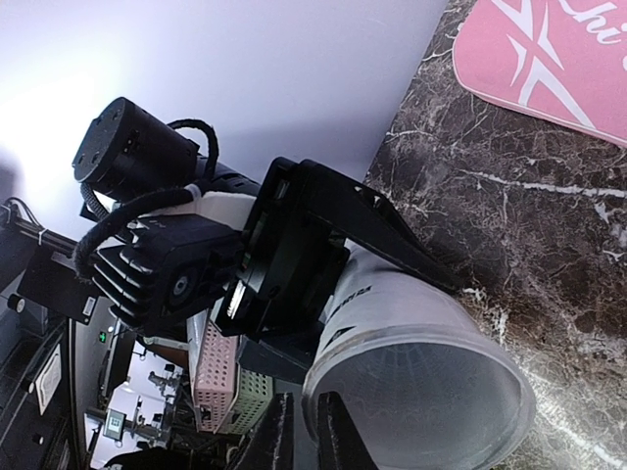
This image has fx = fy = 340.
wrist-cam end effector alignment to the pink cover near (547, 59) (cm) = right: 25.2; up: 14.5
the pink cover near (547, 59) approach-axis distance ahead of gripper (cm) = 24.7
